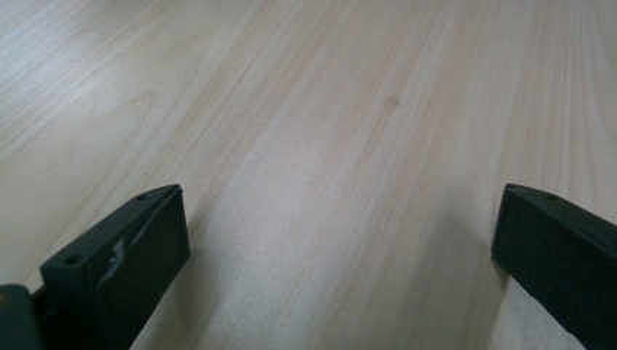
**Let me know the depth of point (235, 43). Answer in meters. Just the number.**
0.138

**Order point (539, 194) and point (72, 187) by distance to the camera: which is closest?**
point (539, 194)

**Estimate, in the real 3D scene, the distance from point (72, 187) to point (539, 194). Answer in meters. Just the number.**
0.142

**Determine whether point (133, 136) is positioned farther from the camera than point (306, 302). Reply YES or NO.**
YES

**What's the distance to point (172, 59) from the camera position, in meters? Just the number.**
0.133

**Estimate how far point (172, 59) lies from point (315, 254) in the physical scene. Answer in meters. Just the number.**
0.101

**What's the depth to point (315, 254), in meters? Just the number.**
0.098

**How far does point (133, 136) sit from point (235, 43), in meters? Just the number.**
0.059

